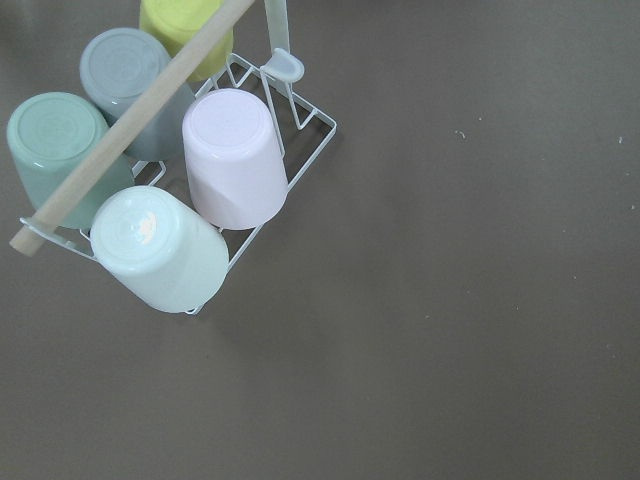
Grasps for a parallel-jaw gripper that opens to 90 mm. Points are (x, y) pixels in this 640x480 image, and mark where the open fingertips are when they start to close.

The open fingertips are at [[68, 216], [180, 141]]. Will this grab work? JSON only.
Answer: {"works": false, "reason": "slips"}

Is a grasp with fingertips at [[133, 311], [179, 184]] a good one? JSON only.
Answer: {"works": true}

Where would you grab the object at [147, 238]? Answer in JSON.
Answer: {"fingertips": [[130, 313], [200, 193]]}

